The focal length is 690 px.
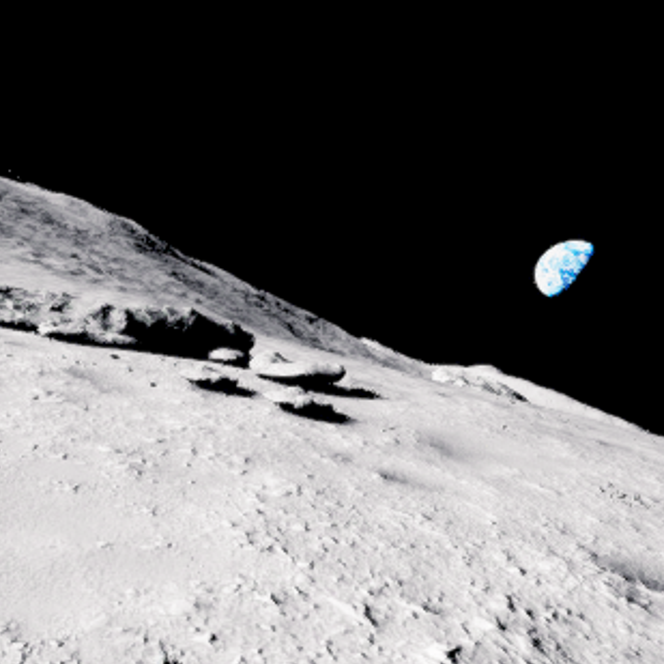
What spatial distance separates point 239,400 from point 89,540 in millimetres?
3219

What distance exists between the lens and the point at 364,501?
335 centimetres

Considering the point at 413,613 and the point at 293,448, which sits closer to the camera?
the point at 413,613

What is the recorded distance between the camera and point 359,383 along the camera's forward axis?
28.0 feet

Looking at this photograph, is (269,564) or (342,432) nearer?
(269,564)

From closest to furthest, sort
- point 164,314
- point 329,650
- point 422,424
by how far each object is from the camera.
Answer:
1. point 329,650
2. point 422,424
3. point 164,314

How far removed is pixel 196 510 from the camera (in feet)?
9.27

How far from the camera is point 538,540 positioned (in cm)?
327

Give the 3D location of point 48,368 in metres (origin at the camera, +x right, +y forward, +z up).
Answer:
(-2.29, 5.32, -0.31)

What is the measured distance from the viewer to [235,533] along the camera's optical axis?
265 cm

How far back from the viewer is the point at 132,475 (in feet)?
10.2

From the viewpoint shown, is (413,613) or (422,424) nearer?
(413,613)

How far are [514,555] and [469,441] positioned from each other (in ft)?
9.14

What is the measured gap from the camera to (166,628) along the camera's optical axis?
187 centimetres

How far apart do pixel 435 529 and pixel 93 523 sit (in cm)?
152

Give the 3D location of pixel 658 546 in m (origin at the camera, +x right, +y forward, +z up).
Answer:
(1.65, 3.60, -1.12)

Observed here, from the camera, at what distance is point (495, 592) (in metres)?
2.56

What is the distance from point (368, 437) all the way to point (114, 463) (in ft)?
7.34

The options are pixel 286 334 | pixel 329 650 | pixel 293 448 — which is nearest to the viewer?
pixel 329 650

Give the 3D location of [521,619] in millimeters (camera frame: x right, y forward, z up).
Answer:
(644, 2361, -1002)

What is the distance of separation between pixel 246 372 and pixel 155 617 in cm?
557

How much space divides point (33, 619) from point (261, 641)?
65 centimetres

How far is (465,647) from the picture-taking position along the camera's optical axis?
209cm
